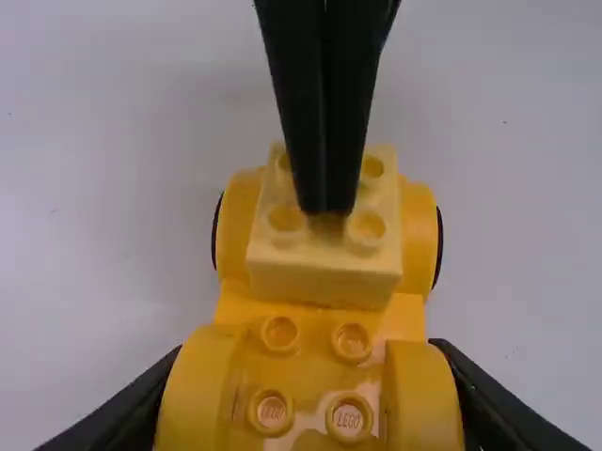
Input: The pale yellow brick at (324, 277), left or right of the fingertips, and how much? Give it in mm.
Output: 3 mm to the right
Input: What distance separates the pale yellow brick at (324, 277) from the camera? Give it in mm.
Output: about 76 mm
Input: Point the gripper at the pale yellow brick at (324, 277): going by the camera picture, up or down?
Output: up
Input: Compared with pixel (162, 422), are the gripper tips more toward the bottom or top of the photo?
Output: top
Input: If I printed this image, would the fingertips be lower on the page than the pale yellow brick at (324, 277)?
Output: yes
